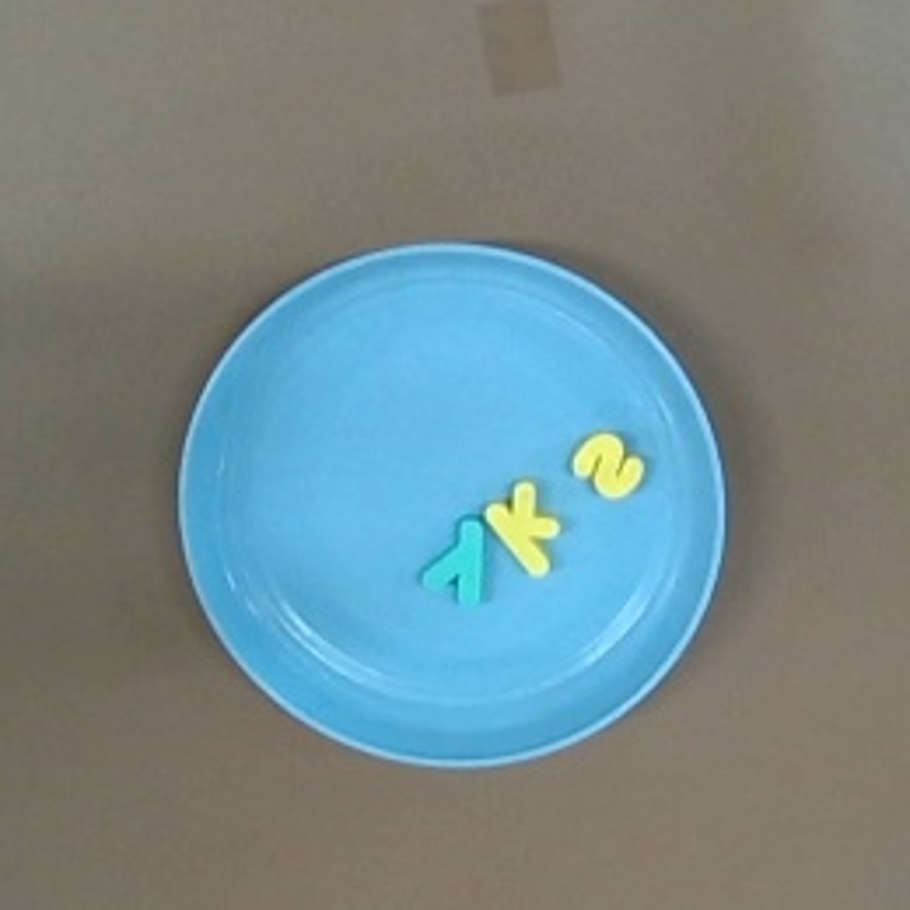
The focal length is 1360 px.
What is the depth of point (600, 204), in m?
0.472
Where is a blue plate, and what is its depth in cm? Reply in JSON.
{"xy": [383, 488], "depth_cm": 50.5}
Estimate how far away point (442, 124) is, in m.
0.465
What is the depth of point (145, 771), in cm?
55.7
